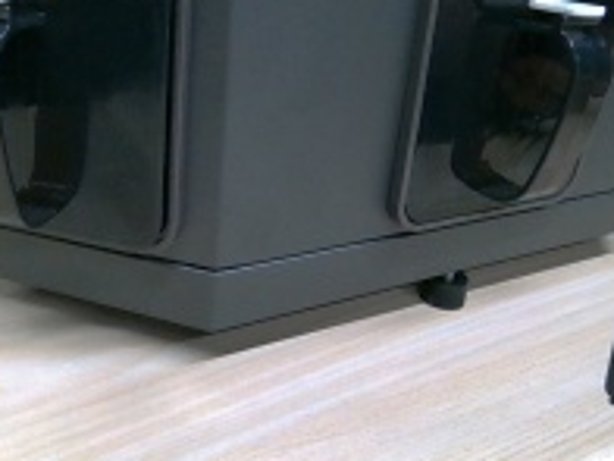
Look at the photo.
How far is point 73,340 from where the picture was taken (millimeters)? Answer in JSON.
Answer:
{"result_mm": 214}
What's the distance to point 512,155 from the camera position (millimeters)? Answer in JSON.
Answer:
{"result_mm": 228}
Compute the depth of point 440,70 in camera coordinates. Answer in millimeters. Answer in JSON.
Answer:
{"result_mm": 208}
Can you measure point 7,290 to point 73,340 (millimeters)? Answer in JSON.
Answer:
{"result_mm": 41}
